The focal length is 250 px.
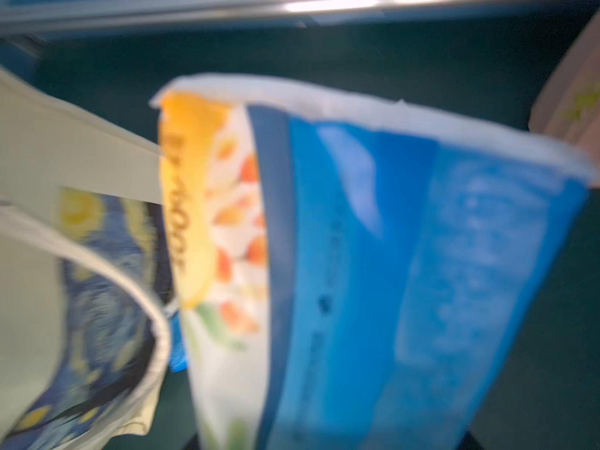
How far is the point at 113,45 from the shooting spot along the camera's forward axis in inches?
20.29

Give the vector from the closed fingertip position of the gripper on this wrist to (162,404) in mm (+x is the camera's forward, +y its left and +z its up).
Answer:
(289, 202, -190)

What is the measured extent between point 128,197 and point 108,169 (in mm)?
31

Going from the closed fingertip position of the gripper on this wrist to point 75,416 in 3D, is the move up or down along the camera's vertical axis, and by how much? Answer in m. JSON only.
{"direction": "down", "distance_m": 0.108}

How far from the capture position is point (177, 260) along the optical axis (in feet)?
0.256

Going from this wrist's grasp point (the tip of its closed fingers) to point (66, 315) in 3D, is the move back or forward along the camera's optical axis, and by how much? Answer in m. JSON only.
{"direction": "forward", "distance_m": 0.125}

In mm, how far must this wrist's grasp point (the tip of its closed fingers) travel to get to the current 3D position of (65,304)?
230

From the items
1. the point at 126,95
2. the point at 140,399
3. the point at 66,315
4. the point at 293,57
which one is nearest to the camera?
the point at 66,315

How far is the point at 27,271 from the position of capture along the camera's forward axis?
19.2 centimetres

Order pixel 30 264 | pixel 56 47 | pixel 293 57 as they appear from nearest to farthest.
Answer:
1. pixel 30 264
2. pixel 293 57
3. pixel 56 47

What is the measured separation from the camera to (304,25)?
42.7 cm

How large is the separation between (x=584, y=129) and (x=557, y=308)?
19.4 cm

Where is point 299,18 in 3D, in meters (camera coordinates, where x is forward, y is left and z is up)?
(0.414, 0.000, 0.323)

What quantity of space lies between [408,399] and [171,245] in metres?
0.078

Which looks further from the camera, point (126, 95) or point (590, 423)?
point (126, 95)

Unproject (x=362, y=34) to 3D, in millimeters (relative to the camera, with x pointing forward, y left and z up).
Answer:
(398, -105, 293)

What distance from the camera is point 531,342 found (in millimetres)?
283

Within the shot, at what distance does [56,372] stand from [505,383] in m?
0.444

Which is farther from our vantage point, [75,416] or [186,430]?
[186,430]

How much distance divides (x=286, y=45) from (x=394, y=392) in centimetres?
49.2

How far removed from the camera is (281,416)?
0.064 m

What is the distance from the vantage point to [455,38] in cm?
36.0

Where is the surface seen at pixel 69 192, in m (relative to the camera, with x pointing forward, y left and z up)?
(0.222, 0.186, 0.025)

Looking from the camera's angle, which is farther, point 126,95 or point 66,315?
point 126,95

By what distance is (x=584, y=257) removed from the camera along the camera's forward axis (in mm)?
280

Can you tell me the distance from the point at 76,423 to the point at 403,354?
1.024 ft

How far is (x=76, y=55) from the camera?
536mm
